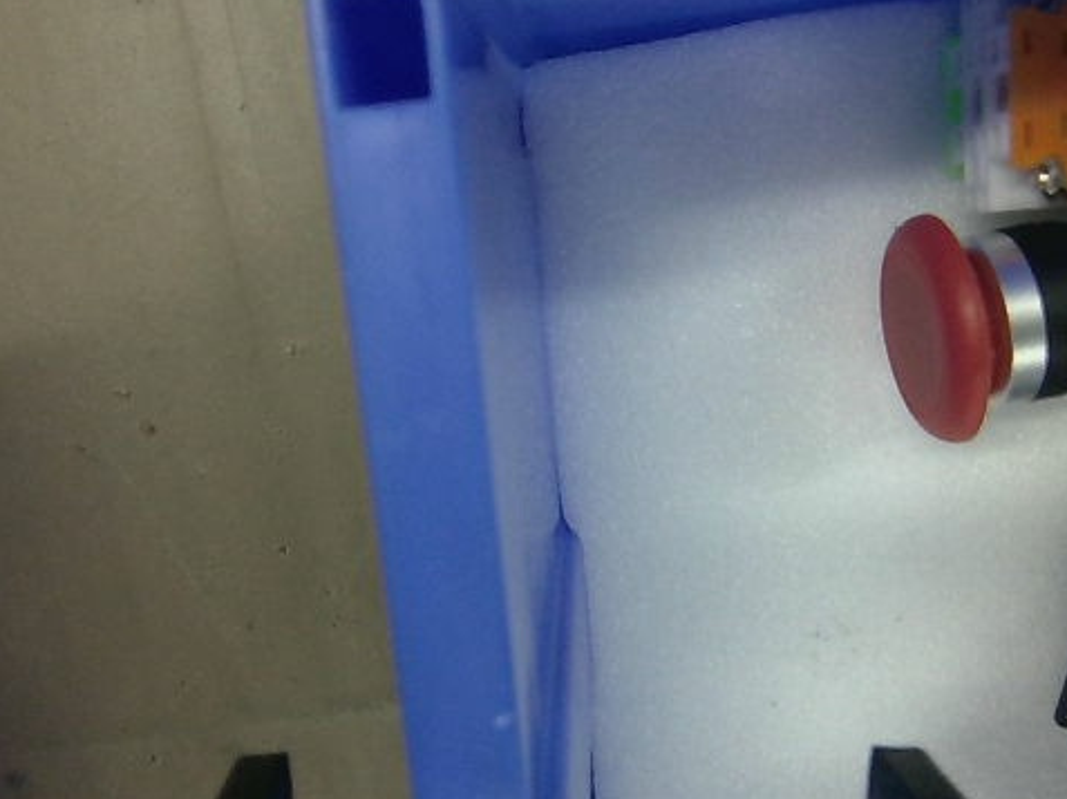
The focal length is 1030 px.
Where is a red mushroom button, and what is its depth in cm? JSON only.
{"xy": [965, 330], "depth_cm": 15.9}
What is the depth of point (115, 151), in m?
0.23
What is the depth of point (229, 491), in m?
0.24
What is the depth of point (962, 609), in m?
0.20
